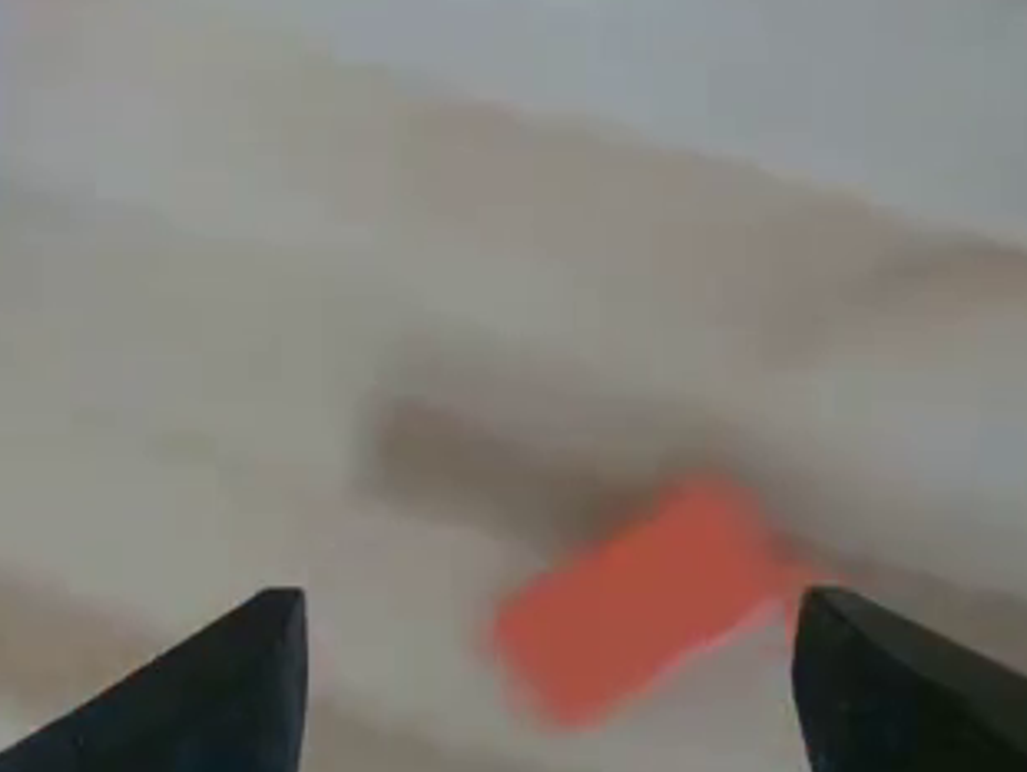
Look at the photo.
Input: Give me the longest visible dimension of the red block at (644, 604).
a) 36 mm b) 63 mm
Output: b)
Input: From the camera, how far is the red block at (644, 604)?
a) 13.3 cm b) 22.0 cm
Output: b)
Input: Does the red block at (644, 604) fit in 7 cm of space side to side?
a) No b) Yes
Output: b)
